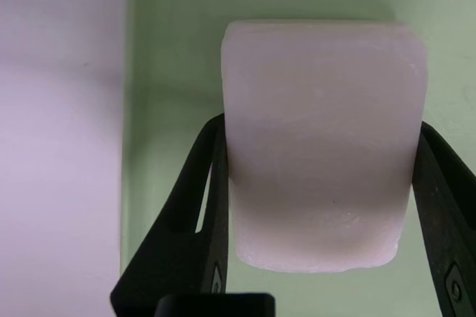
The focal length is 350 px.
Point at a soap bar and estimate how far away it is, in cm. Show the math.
Pixel: (324, 78)
Endpoints: (227, 146), (416, 146)
Size in the image = 416 - 227 = 189 px
Actual size ≈ 6.1 cm
Depth = focal length · actual size / size in the image = 350 · 6.1 / 189 = 11.3 cm
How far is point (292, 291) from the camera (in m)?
0.17
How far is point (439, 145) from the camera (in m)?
0.11
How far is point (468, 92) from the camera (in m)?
0.13
